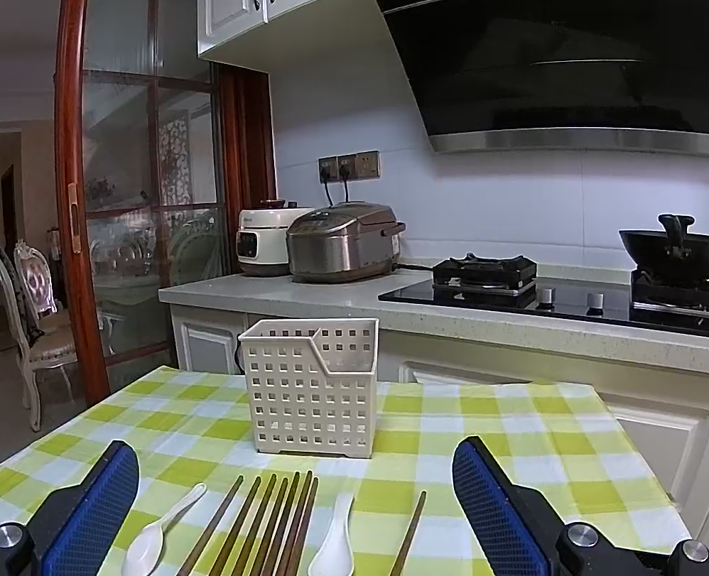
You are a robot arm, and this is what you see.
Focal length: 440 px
Operator: Between pixel (16, 518) and pixel (507, 145), how much farther out is the latter? Measure in m. Number only.
Robot: 0.818
Operator: How far away from the viewer does pixel (4, 199) sit? Measure in m. Number only.
Robot: 4.271
Operator: Quick one: depth of pixel (180, 214)? Measure in m. Number only.
Robot: 1.546
Operator: If you stretched a string from pixel (4, 199) straight to pixel (180, 214), how long would it be? Measure in m. Number only.
Robot: 4.776
Operator: What distance separates pixel (25, 466) from the camera? Measure in m. Number only.
Robot: 0.410
Operator: If you measured straight from pixel (507, 145) to pixel (25, 466) with a ruler, what would you get? Measure in m. Number only.
Robot: 1.273
